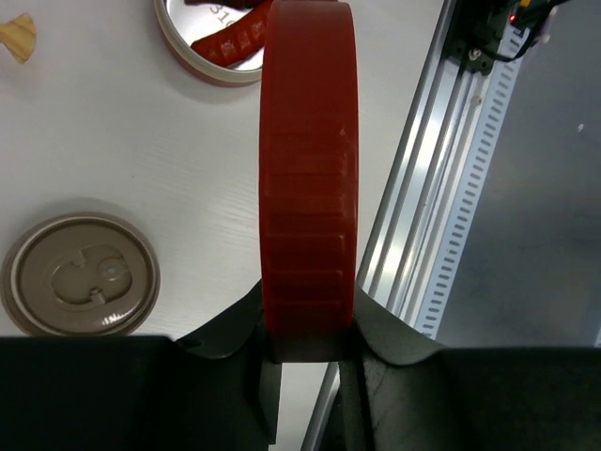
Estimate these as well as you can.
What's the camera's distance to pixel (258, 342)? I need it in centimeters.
8.1cm
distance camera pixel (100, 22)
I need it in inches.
11.5in
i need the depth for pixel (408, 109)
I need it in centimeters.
41.3cm
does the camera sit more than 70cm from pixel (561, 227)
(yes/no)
no
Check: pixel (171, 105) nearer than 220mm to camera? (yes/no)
no
